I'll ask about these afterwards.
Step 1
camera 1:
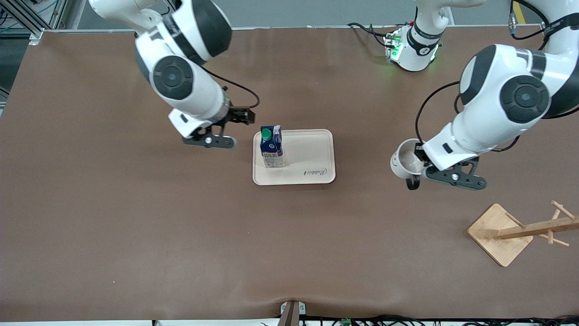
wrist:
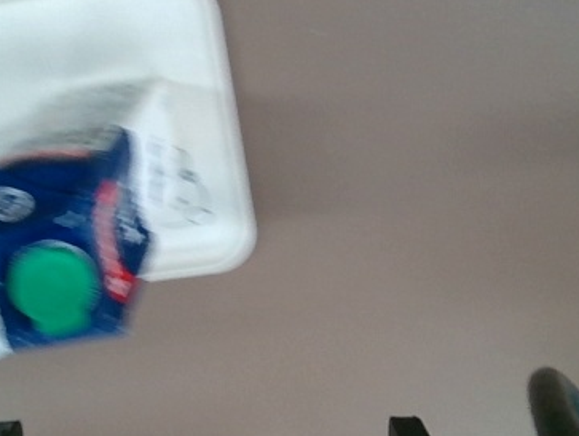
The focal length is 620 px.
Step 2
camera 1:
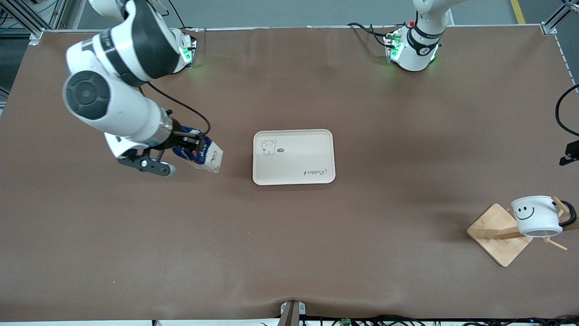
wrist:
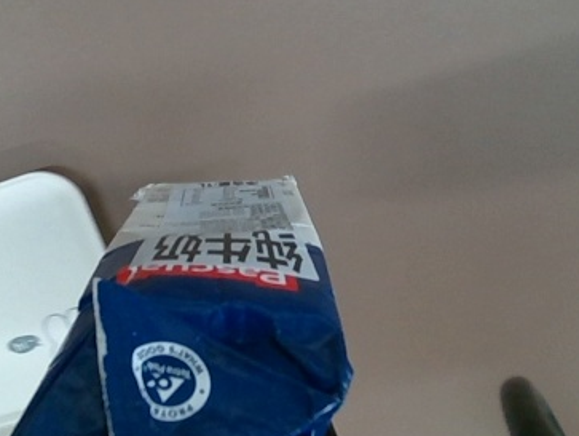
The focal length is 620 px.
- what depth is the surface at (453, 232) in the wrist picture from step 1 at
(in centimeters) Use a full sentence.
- The surface at (453, 232) in the wrist picture from step 1 has a depth from the camera of 47 cm.
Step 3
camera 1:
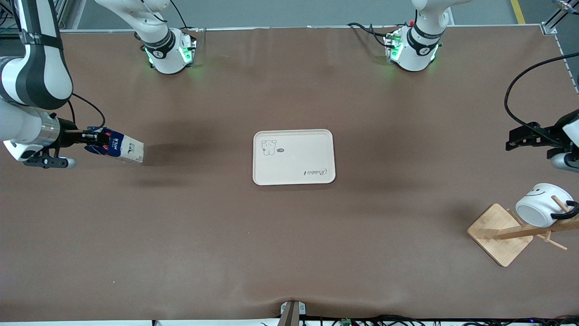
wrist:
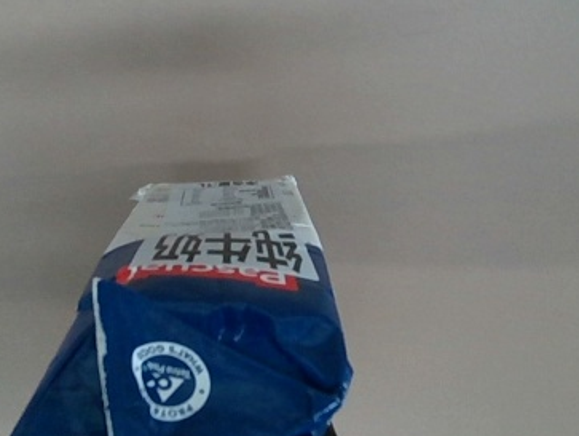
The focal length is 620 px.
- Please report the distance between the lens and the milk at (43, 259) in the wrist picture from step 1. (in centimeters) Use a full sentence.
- The milk at (43, 259) in the wrist picture from step 1 lies at roughly 24 cm from the camera.
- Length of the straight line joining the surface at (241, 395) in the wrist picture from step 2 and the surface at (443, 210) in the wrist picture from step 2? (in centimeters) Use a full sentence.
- The real-world distance between the surface at (241, 395) in the wrist picture from step 2 and the surface at (443, 210) in the wrist picture from step 2 is approximately 40 cm.
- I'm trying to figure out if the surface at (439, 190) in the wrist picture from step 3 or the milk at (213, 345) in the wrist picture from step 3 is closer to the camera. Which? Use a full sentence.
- When the surface at (439, 190) in the wrist picture from step 3 and the milk at (213, 345) in the wrist picture from step 3 are compared by distance to the camera, the closer is the milk at (213, 345) in the wrist picture from step 3.
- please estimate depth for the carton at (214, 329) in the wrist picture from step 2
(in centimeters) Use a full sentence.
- Measured from the camera, the carton at (214, 329) in the wrist picture from step 2 is 13 cm away.
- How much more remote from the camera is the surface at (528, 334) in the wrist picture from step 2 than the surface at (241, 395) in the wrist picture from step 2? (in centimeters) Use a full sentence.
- Taking the surface at (241, 395) in the wrist picture from step 2 as the reference, the surface at (528, 334) in the wrist picture from step 2 is farther away by 42 cm.
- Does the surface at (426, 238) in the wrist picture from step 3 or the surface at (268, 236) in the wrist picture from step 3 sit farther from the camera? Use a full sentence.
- Measured from the camera, the farther of the surface at (426, 238) in the wrist picture from step 3 and the surface at (268, 236) in the wrist picture from step 3 is the surface at (426, 238) in the wrist picture from step 3.
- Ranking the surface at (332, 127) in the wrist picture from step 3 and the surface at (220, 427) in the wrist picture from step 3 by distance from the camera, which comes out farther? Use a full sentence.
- Between the surface at (332, 127) in the wrist picture from step 3 and the surface at (220, 427) in the wrist picture from step 3, the object deeper in the scene is the surface at (332, 127) in the wrist picture from step 3.
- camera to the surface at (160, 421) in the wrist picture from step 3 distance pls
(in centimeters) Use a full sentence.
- The distance between the lens and the surface at (160, 421) in the wrist picture from step 3 is 12 cm.
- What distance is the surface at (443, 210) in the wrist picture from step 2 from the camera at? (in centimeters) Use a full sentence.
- Measured from the camera, the surface at (443, 210) in the wrist picture from step 2 is 50 cm away.
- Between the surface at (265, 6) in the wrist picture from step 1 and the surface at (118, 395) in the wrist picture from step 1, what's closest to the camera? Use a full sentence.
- Of the surface at (265, 6) in the wrist picture from step 1 and the surface at (118, 395) in the wrist picture from step 1, the camera is closer to the surface at (265, 6) in the wrist picture from step 1.
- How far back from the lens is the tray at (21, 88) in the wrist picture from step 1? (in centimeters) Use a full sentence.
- In camera coordinates, the tray at (21, 88) in the wrist picture from step 1 has a depth of 41 cm.
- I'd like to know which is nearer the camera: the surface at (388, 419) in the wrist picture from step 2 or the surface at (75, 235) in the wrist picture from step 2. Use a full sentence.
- Checking the surface at (388, 419) in the wrist picture from step 2 against the surface at (75, 235) in the wrist picture from step 2, the one with less depth is the surface at (75, 235) in the wrist picture from step 2.
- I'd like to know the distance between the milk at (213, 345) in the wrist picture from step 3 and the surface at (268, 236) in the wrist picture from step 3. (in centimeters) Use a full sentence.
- As the crow flies, the milk at (213, 345) in the wrist picture from step 3 to the surface at (268, 236) in the wrist picture from step 3 is 7 cm.
